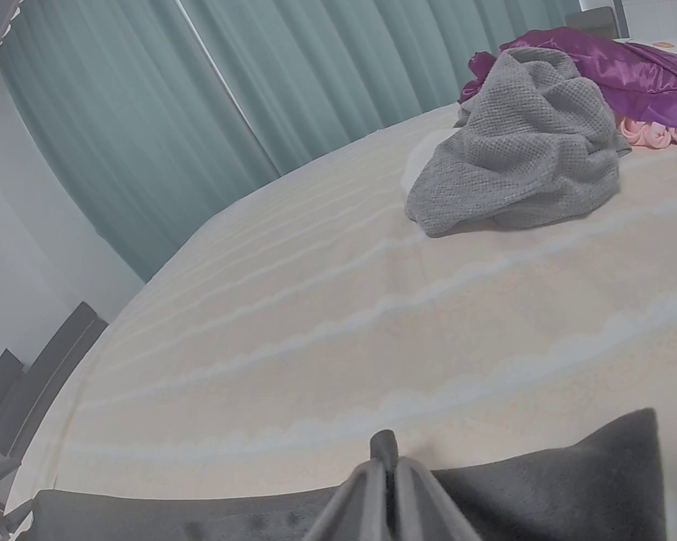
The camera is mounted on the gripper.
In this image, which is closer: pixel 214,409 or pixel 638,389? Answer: Pixel 638,389
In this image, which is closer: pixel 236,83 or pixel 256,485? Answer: Pixel 256,485
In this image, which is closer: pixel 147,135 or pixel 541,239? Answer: Pixel 541,239
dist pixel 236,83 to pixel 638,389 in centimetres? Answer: 167.5 cm
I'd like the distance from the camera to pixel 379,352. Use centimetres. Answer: 15.6 cm
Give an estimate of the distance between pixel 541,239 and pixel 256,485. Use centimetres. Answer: 22.9 cm
